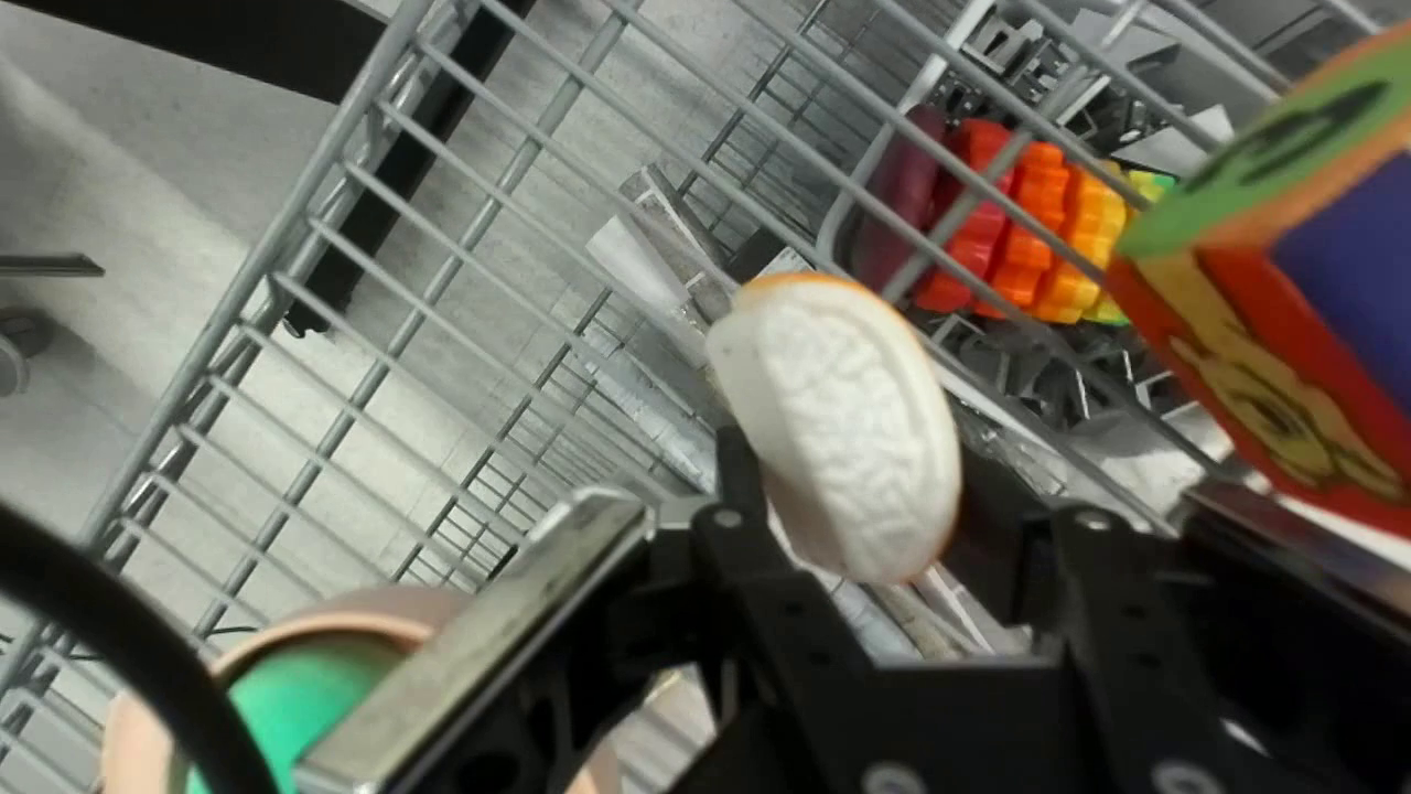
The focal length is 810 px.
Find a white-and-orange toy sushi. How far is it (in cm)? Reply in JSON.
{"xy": [848, 430], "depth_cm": 14.6}
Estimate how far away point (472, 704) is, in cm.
8.8
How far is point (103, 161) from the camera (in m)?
0.990
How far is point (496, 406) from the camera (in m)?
0.971
